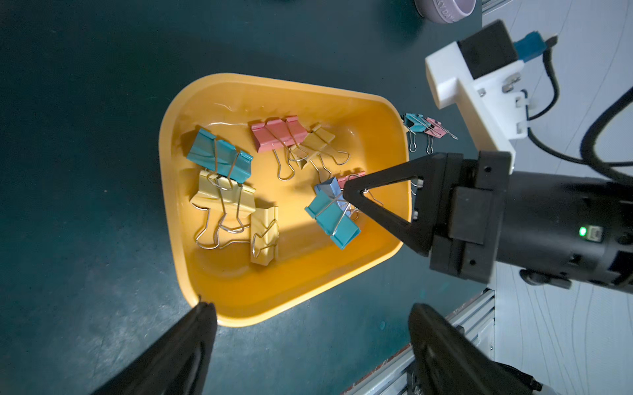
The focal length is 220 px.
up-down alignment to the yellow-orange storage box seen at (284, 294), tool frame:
2.5in down.
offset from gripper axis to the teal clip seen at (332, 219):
0.7in right, 0.9in down.
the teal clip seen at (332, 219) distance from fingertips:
4.3in.
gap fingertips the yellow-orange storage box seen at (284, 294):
3.7in.
